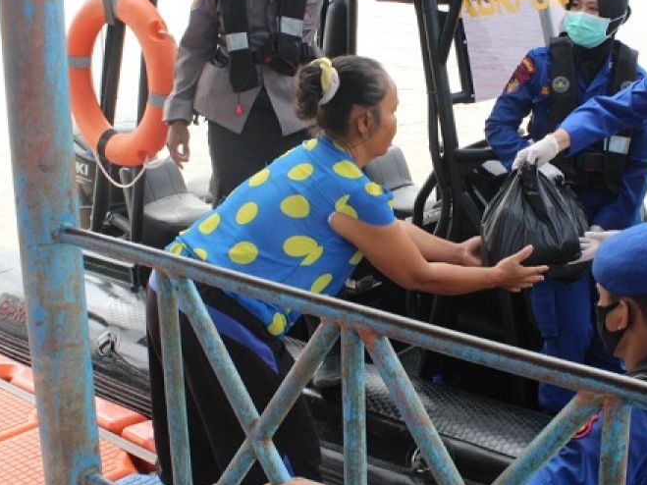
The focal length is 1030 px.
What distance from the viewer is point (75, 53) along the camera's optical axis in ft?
13.2

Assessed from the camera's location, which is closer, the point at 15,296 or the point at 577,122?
the point at 577,122

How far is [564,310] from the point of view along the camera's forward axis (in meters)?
2.88

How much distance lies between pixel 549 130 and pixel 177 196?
1.85m

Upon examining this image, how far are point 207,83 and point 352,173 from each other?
145cm

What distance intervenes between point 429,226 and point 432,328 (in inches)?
78.8

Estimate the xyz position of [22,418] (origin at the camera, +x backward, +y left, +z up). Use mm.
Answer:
(-3718, 1032, -605)

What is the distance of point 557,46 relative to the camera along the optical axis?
9.97ft

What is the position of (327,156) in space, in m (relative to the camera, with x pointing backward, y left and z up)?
(-2.29, -0.01, 0.19)

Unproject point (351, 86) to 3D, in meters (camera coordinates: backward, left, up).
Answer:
(-2.30, -0.06, 0.35)

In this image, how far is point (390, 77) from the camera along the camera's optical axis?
7.68 ft

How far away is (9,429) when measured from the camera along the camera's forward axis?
3624mm

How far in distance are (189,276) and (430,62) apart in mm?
1267

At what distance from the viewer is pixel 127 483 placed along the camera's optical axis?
332cm

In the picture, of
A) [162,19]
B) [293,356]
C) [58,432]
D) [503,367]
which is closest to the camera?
[503,367]

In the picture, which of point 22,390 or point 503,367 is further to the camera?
point 22,390

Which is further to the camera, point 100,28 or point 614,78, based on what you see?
point 100,28

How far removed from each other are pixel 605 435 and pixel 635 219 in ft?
6.45

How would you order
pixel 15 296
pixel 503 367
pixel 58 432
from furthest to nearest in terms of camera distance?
pixel 15 296, pixel 58 432, pixel 503 367

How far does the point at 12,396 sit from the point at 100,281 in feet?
1.90

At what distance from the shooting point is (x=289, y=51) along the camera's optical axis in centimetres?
350

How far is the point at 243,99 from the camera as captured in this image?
3.57 m

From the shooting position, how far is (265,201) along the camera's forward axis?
2.31 m
